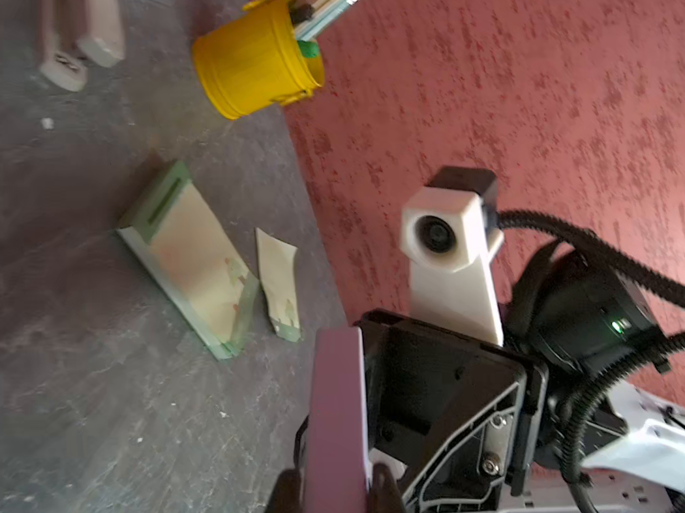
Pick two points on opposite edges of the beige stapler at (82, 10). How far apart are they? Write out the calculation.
Actual size ≈ 5.1 cm
Edge pixels: (40, 10), (118, 10)
Size in the image = 118 − 40 = 78 px
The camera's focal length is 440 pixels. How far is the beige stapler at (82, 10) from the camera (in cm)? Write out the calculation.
Depth = focal length × actual size ÷ size in the image = 440 × 5.1 ÷ 78 = 28.8 cm
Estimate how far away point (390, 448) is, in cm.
24.0
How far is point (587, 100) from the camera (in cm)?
65.6
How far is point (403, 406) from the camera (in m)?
0.24
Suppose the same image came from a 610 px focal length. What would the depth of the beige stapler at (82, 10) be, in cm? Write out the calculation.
Depth = focal length × actual size ÷ size in the image = 610 × 5.1 ÷ 78 = 39.9 cm
